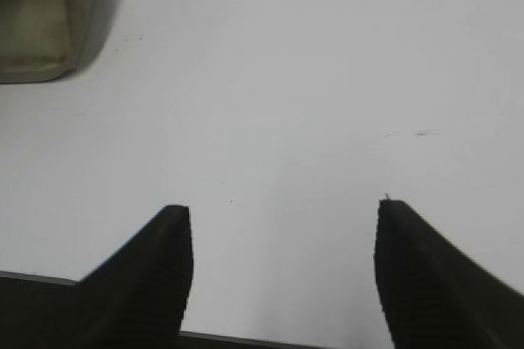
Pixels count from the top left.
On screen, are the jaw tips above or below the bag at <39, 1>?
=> below
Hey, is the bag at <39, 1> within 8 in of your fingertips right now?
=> no
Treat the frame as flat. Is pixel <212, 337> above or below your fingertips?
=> below
